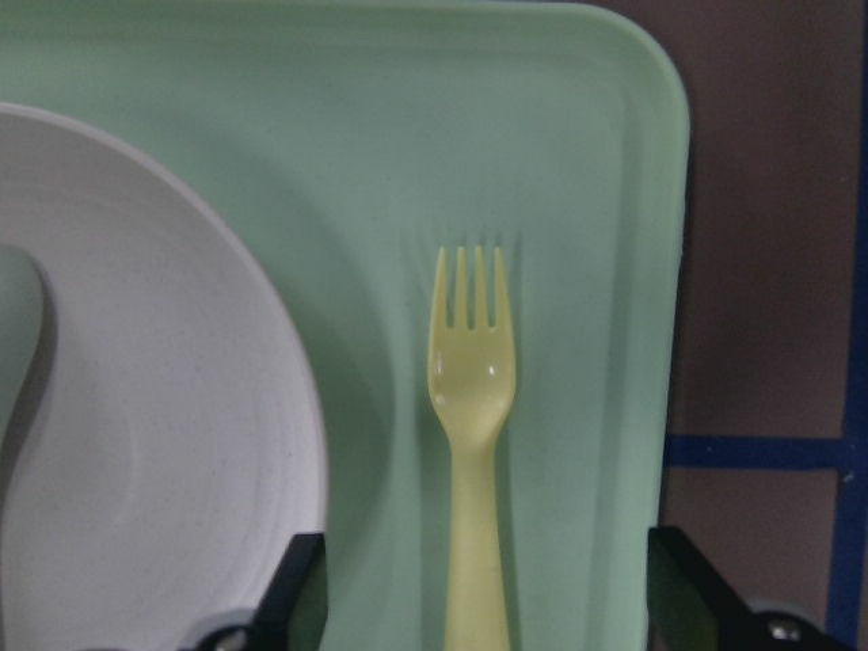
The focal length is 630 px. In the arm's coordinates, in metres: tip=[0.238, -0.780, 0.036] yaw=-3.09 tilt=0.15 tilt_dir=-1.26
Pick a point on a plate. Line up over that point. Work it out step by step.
Plate: at (167, 475)
Where the gripper would land: (481, 525)
Gap right in the image ≈ -0.094 m
Gap up in the image ≈ 0.017 m
Image right, in the arm's axes = (cos(yaw), sin(yaw)) = (cos(-3.09), sin(-3.09)) = (-0.999, -0.052)
Image up, in the arm's axes = (-sin(yaw), cos(yaw)) = (0.052, -0.999)
Move = gap right · image right + gap up · image up = -0.094 · (-0.999, -0.052) + 0.017 · (0.052, -0.999) = (0.095, -0.012) m
Target = tip + move = (0.238, -0.780) + (0.095, -0.012) = (0.333, -0.792) m
Length of the move = √(0.095² + (-0.012)²) = 0.096 m
Already lined up (within 0.02 m)? 0.096 ≥ 0.02, so no
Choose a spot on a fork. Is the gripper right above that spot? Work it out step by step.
Fork: at (471, 358)
Where the gripper would land: (481, 525)
Gap right in the image ≈ -0.001 m
Gap up in the image ≈ 0.050 m
Image right, in the arm's axes = (cos(yaw), sin(yaw)) = (cos(-3.09), sin(-3.09)) = (-0.999, -0.052)
Image up, in the arm's axes = (-sin(yaw), cos(yaw)) = (0.052, -0.999)
Move = gap right · image right + gap up · image up = -0.001 · (-0.999, -0.052) + 0.050 · (0.052, -0.999) = (0.004, -0.050) m
Target = tip + move = (0.238, -0.780) + (0.004, -0.050) = (0.242, -0.830) m
Length of the move = √(0.004² + (-0.050)²) = 0.050 m
Lined up (within 0.02 m)? 0.050 ≥ 0.02, so no
